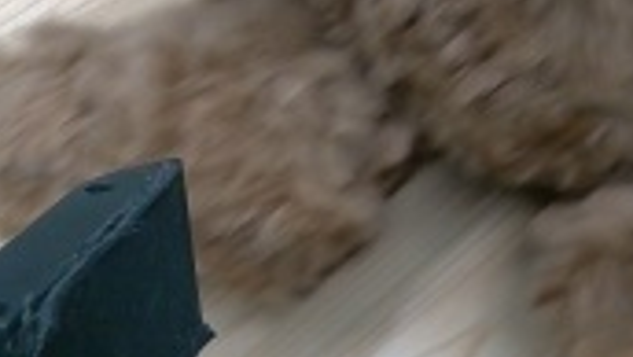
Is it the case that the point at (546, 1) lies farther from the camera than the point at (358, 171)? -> No
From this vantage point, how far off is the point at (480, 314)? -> Close to 7.0 inches.
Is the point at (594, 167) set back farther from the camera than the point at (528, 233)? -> No
